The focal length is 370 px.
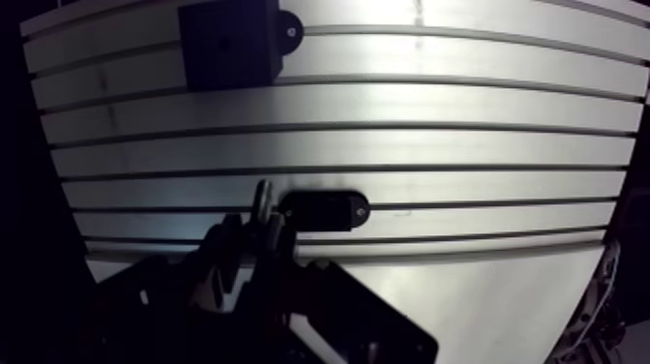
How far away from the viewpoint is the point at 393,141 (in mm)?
388

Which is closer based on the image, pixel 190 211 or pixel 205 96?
pixel 205 96

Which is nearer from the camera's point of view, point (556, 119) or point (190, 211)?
point (556, 119)

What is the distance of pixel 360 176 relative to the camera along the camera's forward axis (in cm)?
41.1

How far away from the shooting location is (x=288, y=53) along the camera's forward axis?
335 mm

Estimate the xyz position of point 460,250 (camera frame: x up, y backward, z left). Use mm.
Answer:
(-77, -461, -184)

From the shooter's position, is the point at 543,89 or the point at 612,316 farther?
the point at 612,316

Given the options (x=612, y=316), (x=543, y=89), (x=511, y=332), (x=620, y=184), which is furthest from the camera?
(x=612, y=316)

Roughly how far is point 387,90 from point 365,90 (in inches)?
0.89

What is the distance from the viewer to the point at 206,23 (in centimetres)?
26.6

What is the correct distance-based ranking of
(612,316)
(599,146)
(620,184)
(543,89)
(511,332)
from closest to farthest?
(543,89), (599,146), (620,184), (511,332), (612,316)

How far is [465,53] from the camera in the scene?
1.103ft

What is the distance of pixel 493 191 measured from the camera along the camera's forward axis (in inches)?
16.30

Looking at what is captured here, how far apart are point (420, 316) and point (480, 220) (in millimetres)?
172

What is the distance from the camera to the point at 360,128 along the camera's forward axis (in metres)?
0.39

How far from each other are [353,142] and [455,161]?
11.7 centimetres

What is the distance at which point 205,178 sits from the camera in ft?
1.37

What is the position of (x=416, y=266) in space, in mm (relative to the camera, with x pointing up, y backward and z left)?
(-96, -460, -122)

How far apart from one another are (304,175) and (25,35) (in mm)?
403

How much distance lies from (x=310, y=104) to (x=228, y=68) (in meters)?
0.11

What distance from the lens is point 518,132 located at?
0.38 meters

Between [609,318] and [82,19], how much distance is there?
2504mm

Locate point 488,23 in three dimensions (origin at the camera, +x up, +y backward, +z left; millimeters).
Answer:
(169, -317, -168)
